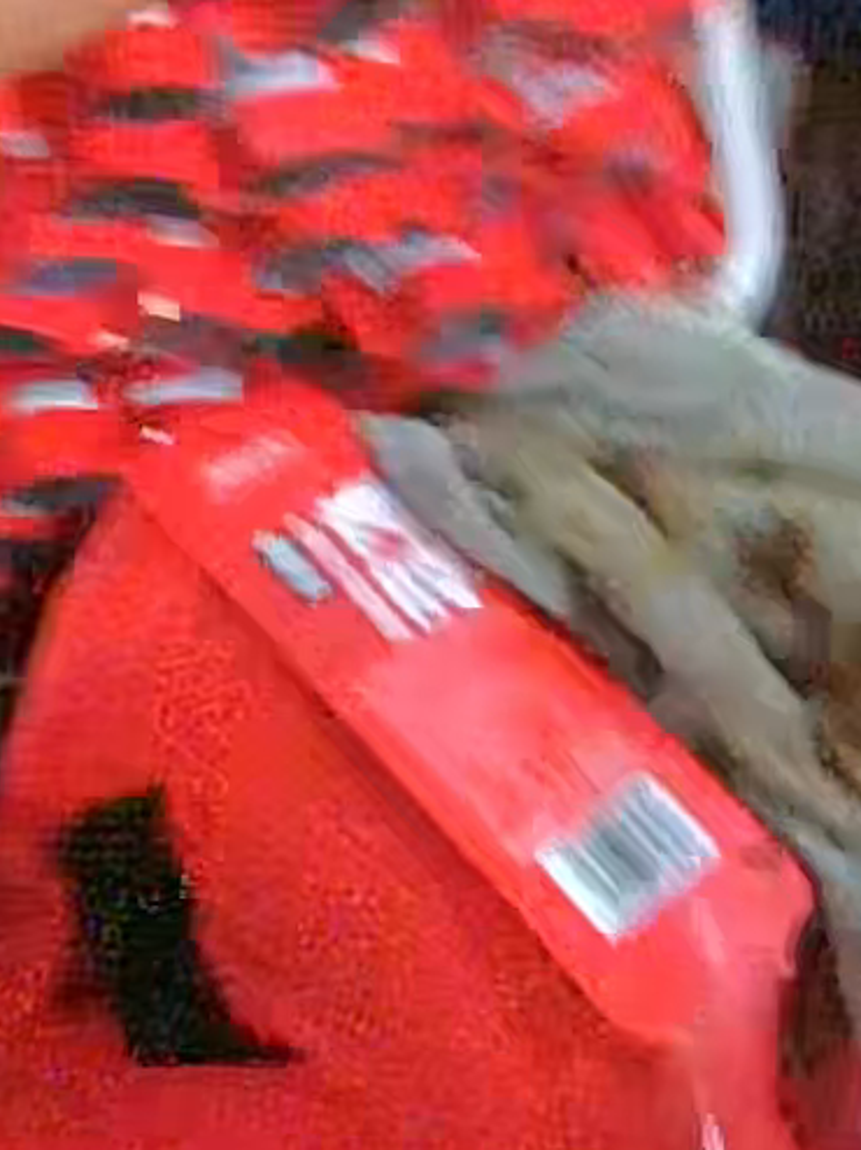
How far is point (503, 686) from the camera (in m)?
0.471
